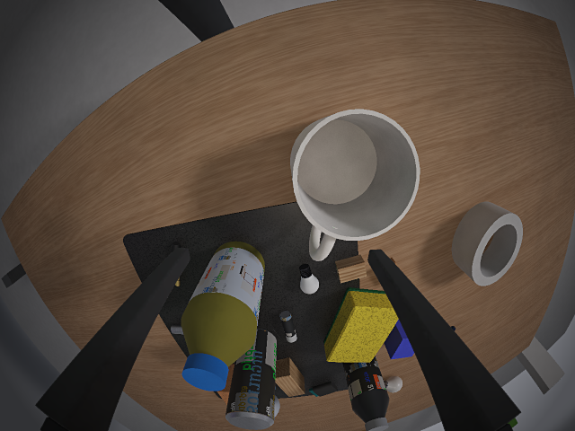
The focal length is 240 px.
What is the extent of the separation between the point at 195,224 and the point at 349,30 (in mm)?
264

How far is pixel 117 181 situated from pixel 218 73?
0.172m

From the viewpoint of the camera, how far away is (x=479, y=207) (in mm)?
237

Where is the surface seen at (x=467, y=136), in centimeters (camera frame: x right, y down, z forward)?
(21.5, -9.4, 21.7)

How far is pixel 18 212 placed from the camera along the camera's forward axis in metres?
0.242

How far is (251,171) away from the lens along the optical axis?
0.233m

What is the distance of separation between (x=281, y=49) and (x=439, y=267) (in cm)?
32.7

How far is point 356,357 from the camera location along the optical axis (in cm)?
27.6

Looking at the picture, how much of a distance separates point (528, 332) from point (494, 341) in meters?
0.220

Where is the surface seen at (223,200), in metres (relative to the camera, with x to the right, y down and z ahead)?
(-0.067, -0.016, 0.243)

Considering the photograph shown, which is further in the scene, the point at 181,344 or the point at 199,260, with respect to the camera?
the point at 181,344

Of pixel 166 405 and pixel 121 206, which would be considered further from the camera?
pixel 166 405

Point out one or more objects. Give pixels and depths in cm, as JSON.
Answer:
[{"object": "sponge", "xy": [359, 326], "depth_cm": 25.3}, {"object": "can", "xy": [254, 385], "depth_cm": 21.1}, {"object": "mug", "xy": [353, 177], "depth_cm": 22.9}, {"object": "battery", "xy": [288, 326], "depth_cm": 28.2}, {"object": "bulb", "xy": [307, 280], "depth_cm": 25.3}, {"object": "block", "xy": [350, 268], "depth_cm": 24.9}]

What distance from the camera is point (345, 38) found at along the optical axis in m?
0.186

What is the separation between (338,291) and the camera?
281 millimetres

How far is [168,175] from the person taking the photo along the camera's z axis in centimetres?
23.2

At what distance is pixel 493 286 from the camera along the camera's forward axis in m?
0.298

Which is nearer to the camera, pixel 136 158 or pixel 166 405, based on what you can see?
pixel 136 158
